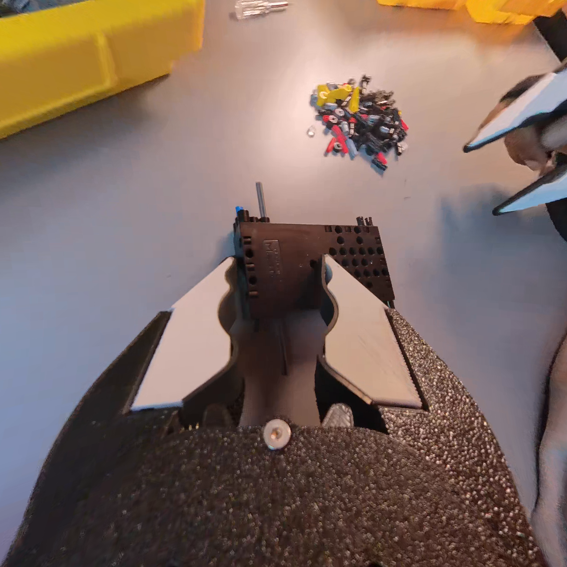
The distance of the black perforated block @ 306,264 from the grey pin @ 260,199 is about 6.7 centimeters.
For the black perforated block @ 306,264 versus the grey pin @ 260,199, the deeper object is the grey pin.
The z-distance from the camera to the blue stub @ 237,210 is 15.8 centimeters.
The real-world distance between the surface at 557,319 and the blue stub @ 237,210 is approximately 37.1 centimeters.
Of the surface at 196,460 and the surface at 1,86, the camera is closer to the surface at 196,460.
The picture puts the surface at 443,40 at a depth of 33.0 centimeters.
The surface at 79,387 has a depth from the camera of 11.9 centimeters.
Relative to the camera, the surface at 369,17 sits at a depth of 28.0 centimeters.
